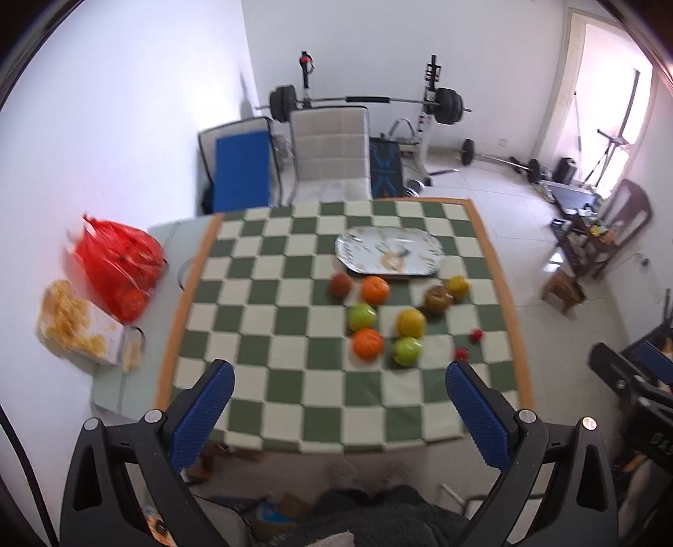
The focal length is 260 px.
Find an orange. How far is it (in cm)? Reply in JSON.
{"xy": [374, 291], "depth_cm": 55.5}
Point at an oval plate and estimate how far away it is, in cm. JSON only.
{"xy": [368, 249], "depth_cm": 66.7}
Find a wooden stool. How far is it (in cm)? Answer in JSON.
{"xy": [557, 280], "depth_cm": 119.6}
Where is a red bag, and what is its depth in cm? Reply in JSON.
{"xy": [122, 259], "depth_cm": 52.5}
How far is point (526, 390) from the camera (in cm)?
44.2
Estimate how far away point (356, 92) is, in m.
1.799
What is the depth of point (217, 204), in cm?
115.3
